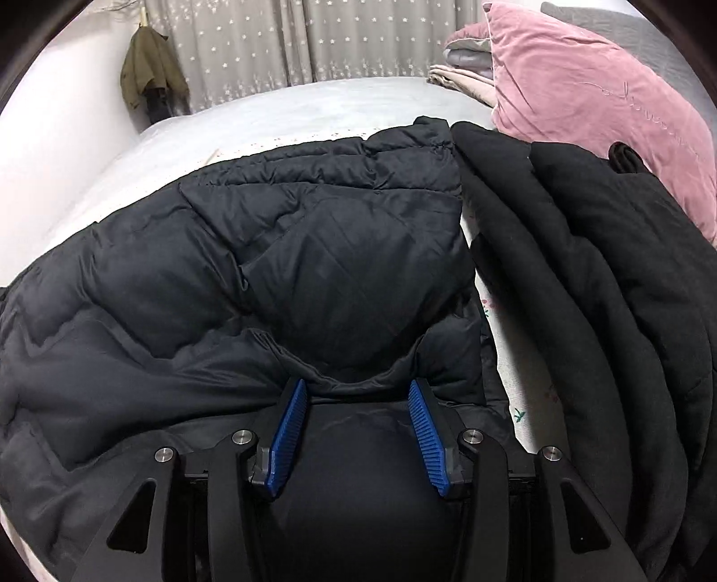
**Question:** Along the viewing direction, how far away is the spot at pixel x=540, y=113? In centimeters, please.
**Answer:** 24.6 cm.

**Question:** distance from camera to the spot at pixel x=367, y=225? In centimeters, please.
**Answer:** 10.5 cm.

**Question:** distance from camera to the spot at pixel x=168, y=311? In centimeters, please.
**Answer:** 10.5 cm.

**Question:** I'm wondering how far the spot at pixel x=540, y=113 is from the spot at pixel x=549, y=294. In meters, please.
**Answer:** 0.346 m.

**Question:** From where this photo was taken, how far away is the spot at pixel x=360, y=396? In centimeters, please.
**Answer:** 11.0 cm.

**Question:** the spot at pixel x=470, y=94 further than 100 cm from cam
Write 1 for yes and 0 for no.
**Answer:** 0

